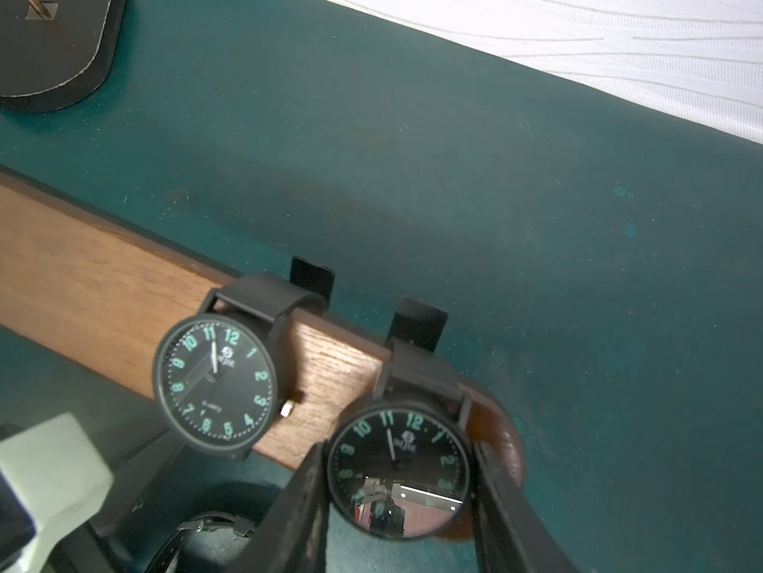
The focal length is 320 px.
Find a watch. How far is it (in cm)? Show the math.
Position in the image: (399, 446)
Edge pixels: (344, 411), (470, 483)
Span in pixels = sqrt((470 - 344)^2 + (483 - 411)^2) = 145 px
Actual span: about 3.8 cm
Distance = focal length * actual span / span in pixels = 320 * 3.8 / 145 = 8.4 cm
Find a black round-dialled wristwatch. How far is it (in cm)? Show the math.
Position in the image: (224, 365)
Edge pixels: (167, 333), (293, 385)
Span in pixels = sqrt((293 - 167)^2 + (385 - 333)^2) = 136 px
Actual span: about 4.0 cm
Distance = focal length * actual span / span in pixels = 320 * 4.0 / 136 = 9.4 cm
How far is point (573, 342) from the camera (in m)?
0.28
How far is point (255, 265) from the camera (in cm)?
28.1
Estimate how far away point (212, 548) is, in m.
0.21
